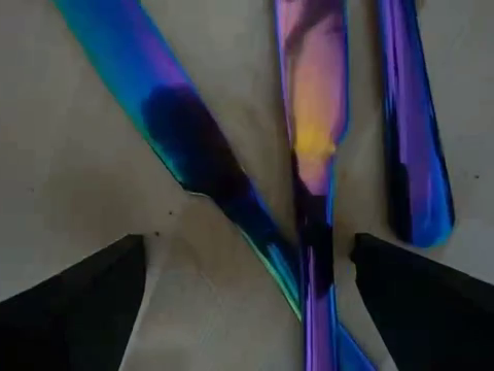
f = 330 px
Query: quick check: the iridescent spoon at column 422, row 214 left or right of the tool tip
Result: Right
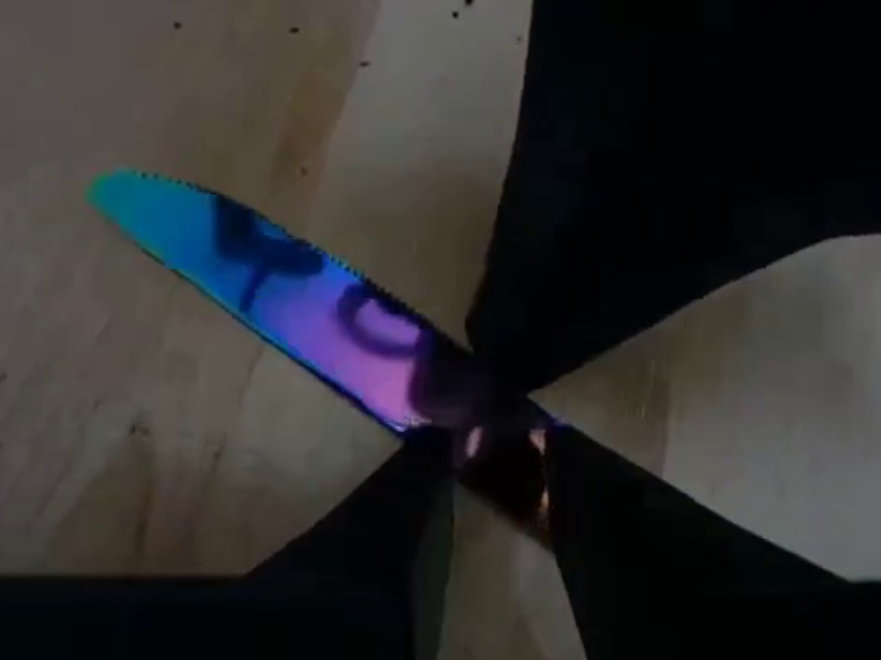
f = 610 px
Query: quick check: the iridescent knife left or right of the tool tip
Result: Left
